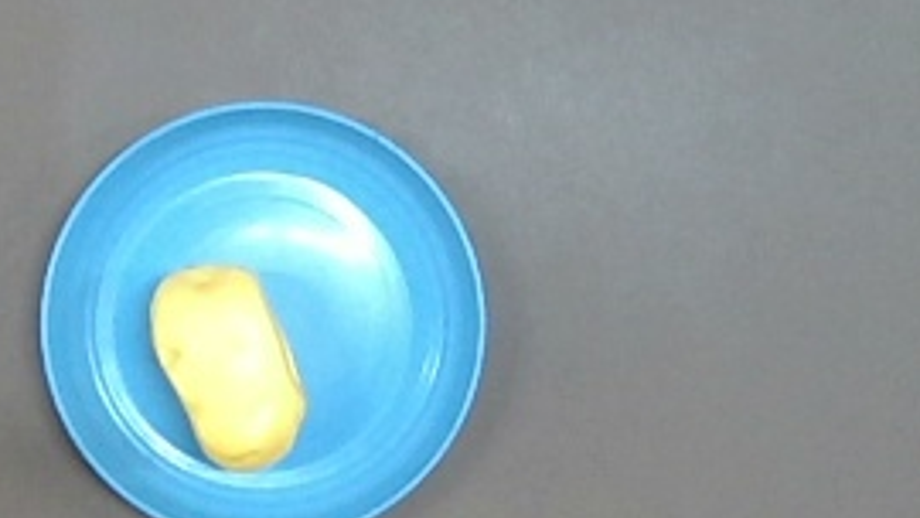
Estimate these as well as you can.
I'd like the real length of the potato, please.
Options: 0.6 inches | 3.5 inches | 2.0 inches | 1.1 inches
3.5 inches
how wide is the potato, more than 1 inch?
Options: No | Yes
Yes
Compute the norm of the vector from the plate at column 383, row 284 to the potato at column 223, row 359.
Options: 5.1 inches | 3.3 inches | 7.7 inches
3.3 inches
